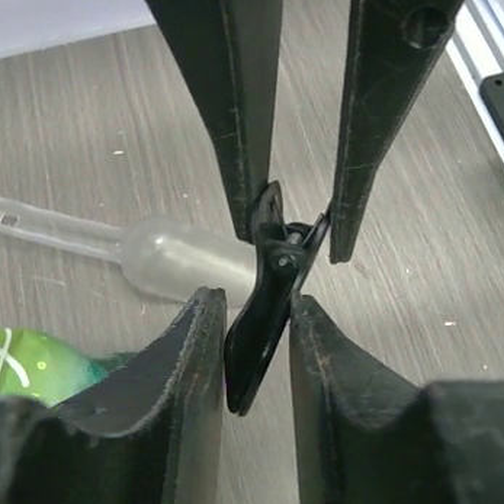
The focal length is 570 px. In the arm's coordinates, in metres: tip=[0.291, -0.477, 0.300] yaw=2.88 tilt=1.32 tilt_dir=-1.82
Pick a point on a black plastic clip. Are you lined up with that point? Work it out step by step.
Black plastic clip: at (285, 246)
Going straight down, the gripper lands at: (256, 307)
Offset right in the image ≈ 0.008 m
Offset up in the image ≈ 0.019 m
Image right, in the arm's axes = (cos(yaw), sin(yaw)) = (cos(2.88), sin(2.88)) = (-0.966, 0.259)
Image up, in the arm's axes = (-sin(yaw), cos(yaw)) = (-0.259, -0.966)
Move = offset right × image right + offset up × image up = 0.008 × (-0.966, 0.259) + 0.019 × (-0.259, -0.966) = (-0.013, -0.016) m
Target = tip + move = (0.291, -0.477) + (-0.013, -0.016) = (0.278, -0.493) m
Distance to move = √((-0.013)² + (-0.016)²) = 0.021 m
Lined up (within 0.02 m)? 0.021 ≥ 0.02, so no
